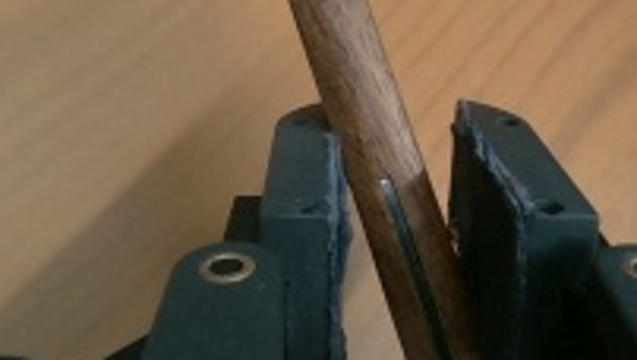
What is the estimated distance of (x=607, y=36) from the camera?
0.626 ft

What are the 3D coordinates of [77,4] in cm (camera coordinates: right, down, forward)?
(-4.7, -3.5, 13.3)

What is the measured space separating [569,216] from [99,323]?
2.96 inches

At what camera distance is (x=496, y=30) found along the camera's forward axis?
17.5cm

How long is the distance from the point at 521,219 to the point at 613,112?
120mm

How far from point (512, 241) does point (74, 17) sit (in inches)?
3.80

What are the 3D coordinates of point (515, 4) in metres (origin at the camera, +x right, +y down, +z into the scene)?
(0.054, -0.048, 0.182)

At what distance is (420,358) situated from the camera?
0.086 m

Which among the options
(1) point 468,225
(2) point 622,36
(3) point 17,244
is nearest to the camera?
(1) point 468,225

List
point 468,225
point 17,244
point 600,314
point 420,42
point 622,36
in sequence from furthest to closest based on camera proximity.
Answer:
point 622,36 > point 420,42 > point 17,244 > point 468,225 > point 600,314

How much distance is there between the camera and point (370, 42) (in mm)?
88

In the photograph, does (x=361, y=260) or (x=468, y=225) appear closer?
(x=468, y=225)

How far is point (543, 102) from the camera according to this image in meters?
0.170

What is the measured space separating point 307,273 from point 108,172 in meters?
0.060

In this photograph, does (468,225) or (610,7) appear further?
(610,7)

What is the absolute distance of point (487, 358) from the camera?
3.31 inches

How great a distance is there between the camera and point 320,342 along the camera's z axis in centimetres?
7.8

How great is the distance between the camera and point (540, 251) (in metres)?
0.074

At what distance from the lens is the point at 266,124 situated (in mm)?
138

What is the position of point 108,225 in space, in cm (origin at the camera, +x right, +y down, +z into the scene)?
(-3.6, 0.8, 11.9)

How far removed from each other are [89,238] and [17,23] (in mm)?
44

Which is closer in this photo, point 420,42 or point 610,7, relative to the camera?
point 420,42
